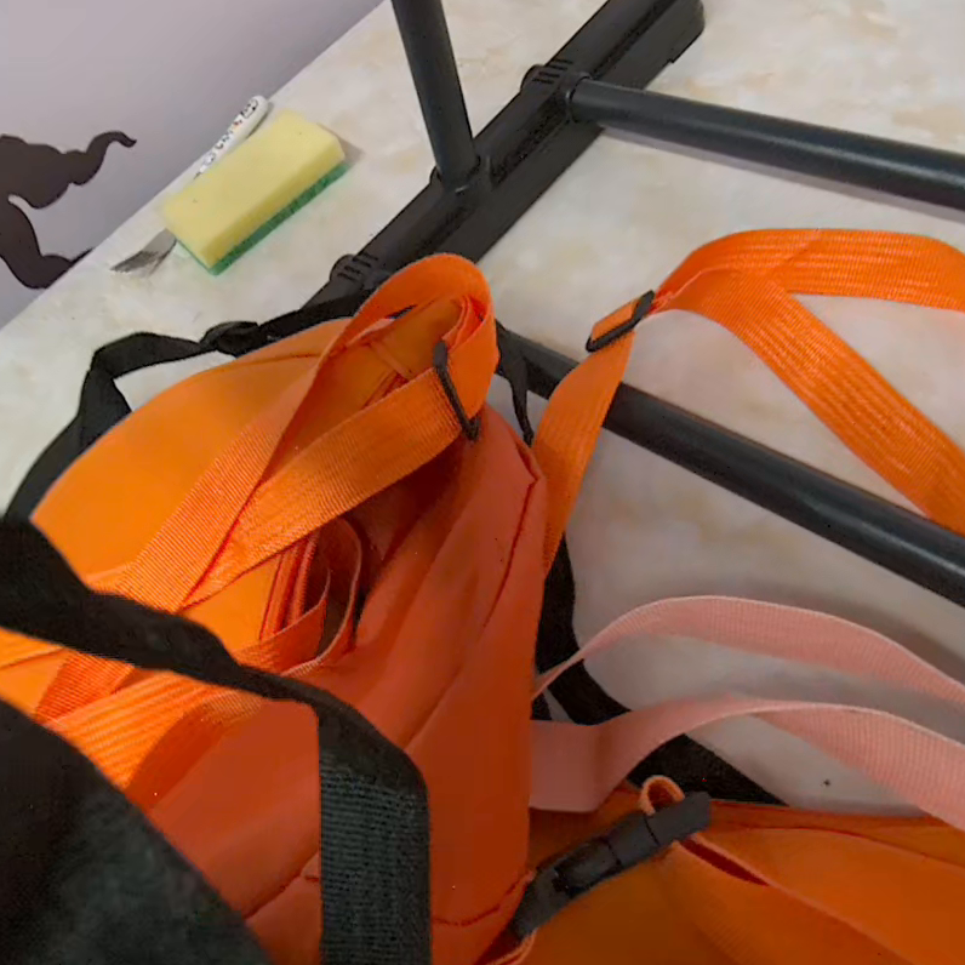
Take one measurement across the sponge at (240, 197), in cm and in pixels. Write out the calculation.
True size ≈ 11.7 cm
Edges: (183, 244), (324, 129)
Size in the image = √((324 − 183)² + (244 − 129)²) = 182 px
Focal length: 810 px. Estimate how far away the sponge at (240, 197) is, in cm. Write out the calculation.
Depth = focal length × true size / size in the image = 810 × 11.7 / 182 = 52.1 cm
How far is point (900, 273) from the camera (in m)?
0.346
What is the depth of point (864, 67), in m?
0.421
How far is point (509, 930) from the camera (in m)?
0.212
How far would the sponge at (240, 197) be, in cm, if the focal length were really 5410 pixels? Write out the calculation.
Depth = focal length × true size / size in the image = 5410 × 11.7 / 182 = 347.8 cm
